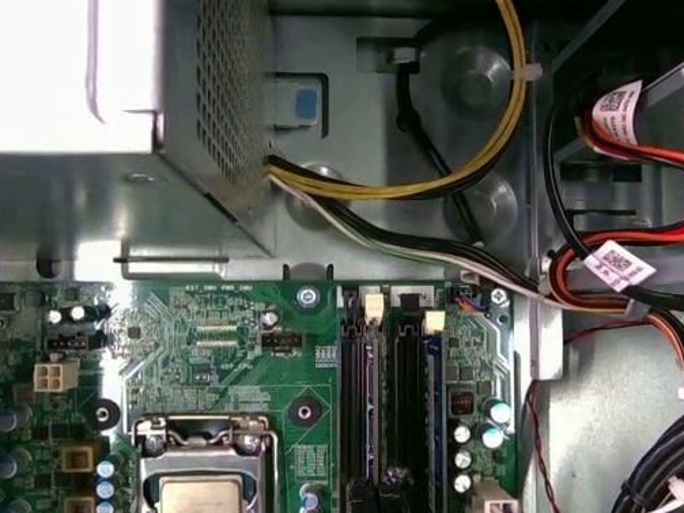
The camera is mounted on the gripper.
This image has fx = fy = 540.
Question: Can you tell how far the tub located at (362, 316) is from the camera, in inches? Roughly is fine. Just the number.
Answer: no tub in this image

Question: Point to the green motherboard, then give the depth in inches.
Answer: (222, 347), 8 inches

